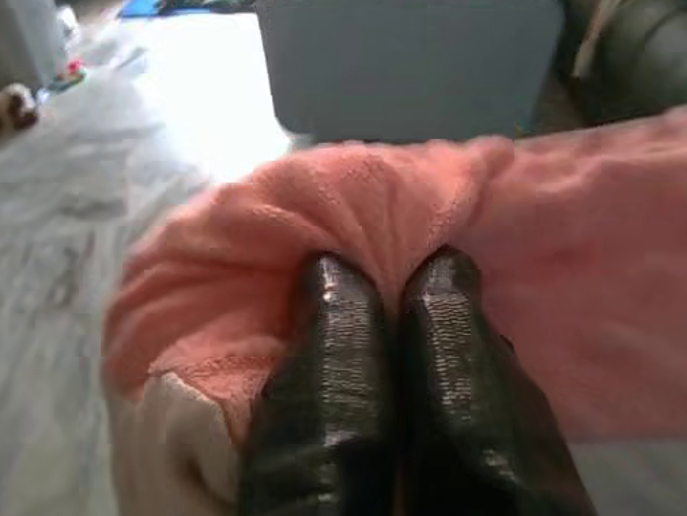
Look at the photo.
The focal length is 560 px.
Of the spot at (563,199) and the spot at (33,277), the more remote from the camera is the spot at (33,277).
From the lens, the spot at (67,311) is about 1.17 metres away.
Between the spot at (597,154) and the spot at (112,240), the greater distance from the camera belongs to the spot at (112,240).
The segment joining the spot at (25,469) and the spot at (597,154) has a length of 1.06 metres.
